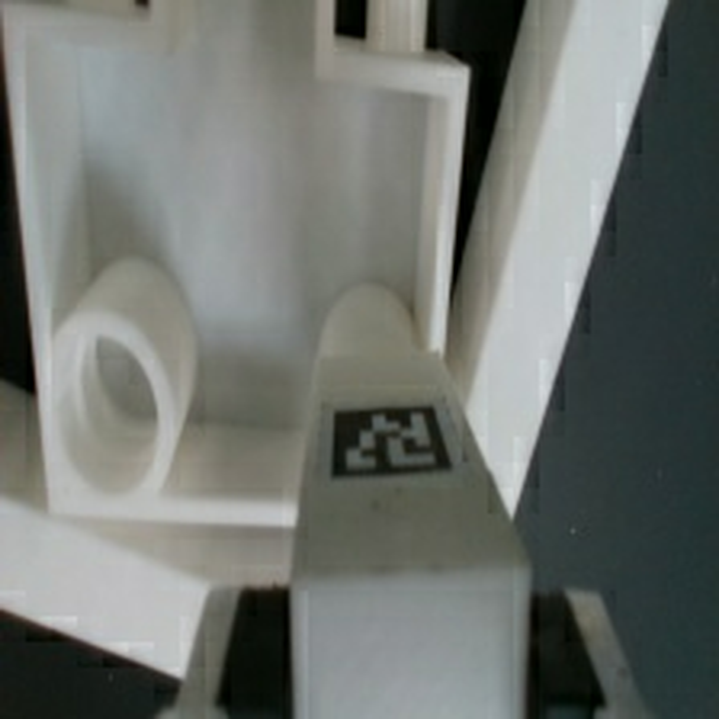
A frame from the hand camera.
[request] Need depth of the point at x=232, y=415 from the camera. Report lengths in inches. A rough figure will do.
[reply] Around 6in.
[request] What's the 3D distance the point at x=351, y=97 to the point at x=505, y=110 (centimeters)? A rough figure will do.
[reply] Around 4cm.
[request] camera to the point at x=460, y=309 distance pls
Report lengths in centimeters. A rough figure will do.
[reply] Around 14cm.
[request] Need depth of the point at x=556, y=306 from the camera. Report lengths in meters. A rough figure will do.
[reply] Around 0.13m.
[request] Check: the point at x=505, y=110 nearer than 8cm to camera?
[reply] No.
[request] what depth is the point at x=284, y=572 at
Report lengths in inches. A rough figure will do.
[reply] Around 6in.
